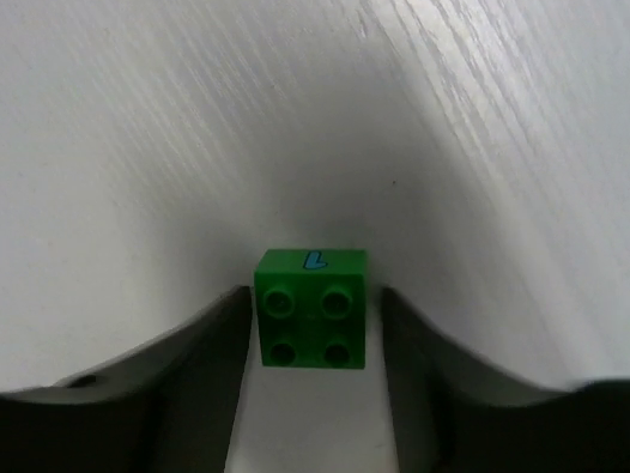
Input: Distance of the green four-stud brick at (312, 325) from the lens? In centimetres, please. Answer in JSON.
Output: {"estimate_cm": 13.6}
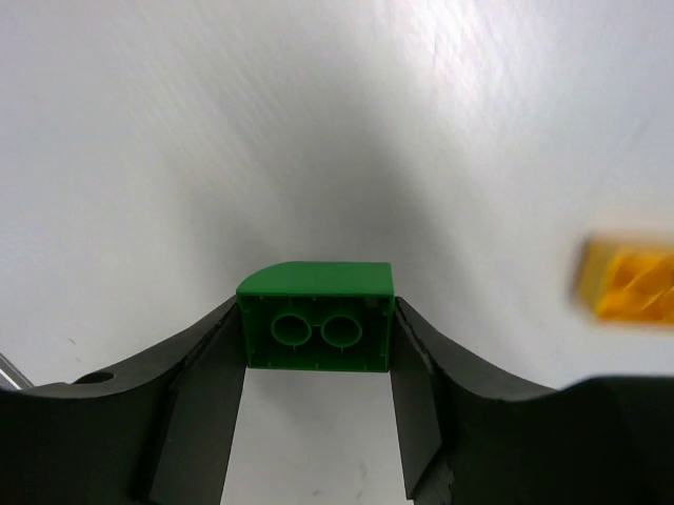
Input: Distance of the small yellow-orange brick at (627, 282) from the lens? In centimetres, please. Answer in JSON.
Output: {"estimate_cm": 16.0}
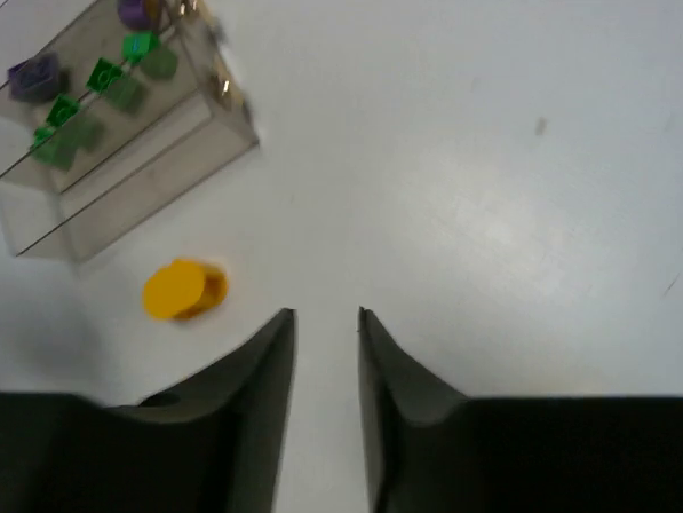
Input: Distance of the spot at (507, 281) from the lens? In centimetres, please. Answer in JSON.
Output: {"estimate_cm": 29.9}
